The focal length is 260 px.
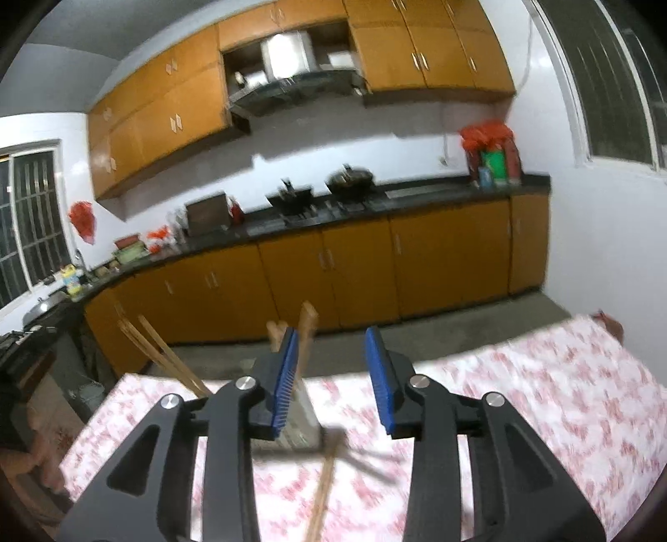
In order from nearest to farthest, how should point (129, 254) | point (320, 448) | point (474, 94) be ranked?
1. point (320, 448)
2. point (474, 94)
3. point (129, 254)

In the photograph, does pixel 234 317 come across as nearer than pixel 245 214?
Yes

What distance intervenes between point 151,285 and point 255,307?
35.36 inches

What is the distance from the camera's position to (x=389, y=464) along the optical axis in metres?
0.270

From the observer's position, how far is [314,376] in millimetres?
1346

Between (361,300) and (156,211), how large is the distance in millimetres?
2056

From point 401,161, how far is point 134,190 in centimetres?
254.0

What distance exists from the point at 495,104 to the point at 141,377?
2698 mm

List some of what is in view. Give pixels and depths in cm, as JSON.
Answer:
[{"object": "wooden chopstick", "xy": [323, 491], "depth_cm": 24.3}]

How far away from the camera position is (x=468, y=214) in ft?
4.331

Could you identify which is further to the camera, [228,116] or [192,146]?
[192,146]

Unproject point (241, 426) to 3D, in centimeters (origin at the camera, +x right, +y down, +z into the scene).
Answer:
(-2.6, 4.5, 6.2)

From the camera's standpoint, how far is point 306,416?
0.904ft

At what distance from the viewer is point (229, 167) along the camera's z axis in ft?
6.051

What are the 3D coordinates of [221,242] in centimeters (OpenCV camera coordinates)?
(-68.8, -18.7, 148.3)

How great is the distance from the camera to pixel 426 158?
1.738m

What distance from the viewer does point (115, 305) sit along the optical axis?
1.356 metres

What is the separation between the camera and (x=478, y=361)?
1.336 feet
